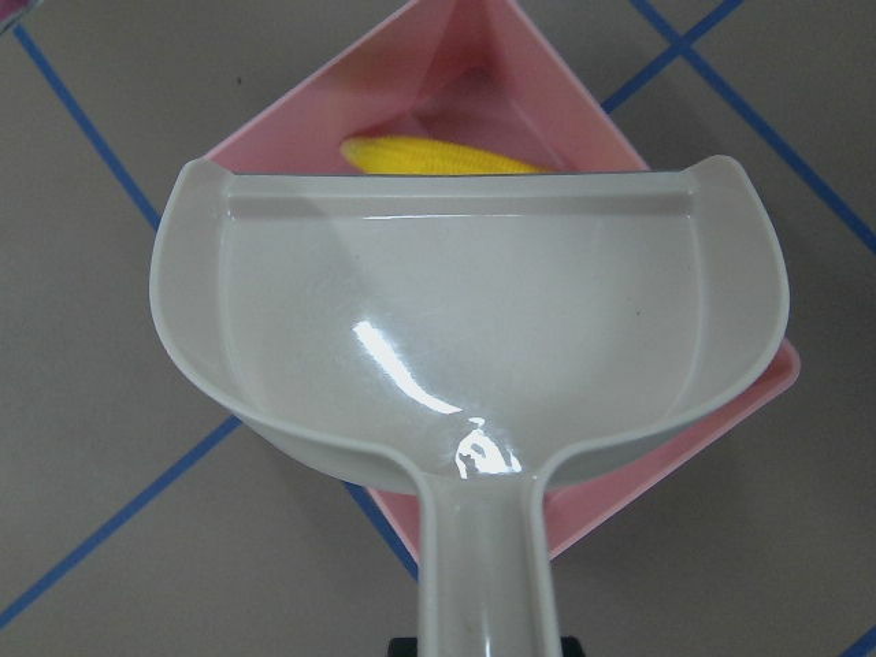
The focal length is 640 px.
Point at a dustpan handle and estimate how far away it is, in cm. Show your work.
Position in the image: (485, 574)
Edge pixels: (422, 566), (549, 566)
Apparent size = 549 - 422 = 127 px
Actual size ≈ 2.7 cm
Depth = focal length · actual size / apparent size = 640 · 2.7 / 127 = 13.6 cm
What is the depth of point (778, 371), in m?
0.363
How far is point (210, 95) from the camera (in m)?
0.526
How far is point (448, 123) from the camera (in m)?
0.495
